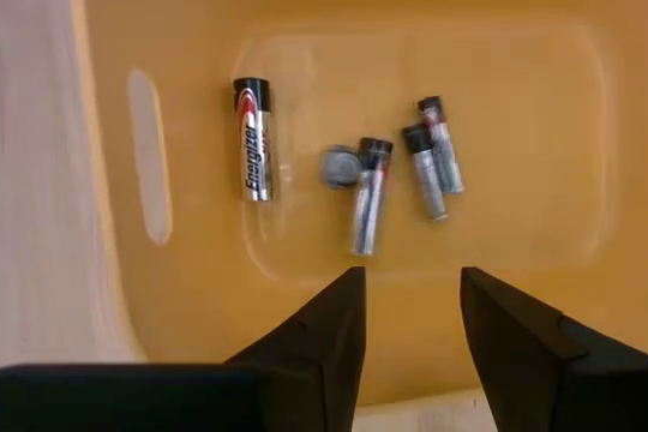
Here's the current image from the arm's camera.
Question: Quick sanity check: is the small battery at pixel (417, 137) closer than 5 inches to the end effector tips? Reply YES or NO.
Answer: YES

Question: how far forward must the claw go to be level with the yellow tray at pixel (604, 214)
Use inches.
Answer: About 3.3 inches

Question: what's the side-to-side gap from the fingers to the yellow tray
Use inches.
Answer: 4.0 inches right

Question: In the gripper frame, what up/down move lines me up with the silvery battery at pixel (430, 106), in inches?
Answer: 1.7 inches up

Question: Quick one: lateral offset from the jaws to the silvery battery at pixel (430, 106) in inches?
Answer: 0.5 inches right

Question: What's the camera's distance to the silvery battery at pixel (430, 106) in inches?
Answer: About 6.8 inches

